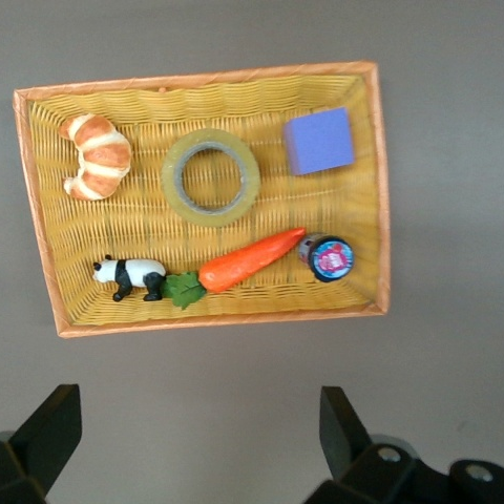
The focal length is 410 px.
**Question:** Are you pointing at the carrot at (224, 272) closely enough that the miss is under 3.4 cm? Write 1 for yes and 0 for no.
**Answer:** 1

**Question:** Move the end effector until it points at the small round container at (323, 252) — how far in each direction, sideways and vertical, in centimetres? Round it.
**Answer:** 12 cm right; 4 cm up

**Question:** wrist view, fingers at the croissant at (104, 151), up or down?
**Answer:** up

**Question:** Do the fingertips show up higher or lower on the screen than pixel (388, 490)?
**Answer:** higher

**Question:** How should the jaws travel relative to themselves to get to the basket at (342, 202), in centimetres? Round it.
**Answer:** 15 cm right; 10 cm up; 35 cm forward

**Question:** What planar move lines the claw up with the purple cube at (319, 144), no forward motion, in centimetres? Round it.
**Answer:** 11 cm right; 16 cm up

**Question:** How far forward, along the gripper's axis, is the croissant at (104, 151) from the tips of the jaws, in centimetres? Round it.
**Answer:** 31 cm

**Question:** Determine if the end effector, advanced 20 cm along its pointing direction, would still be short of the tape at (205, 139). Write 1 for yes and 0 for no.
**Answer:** 1

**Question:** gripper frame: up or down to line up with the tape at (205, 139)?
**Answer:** up

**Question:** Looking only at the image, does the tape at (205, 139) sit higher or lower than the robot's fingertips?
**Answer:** higher

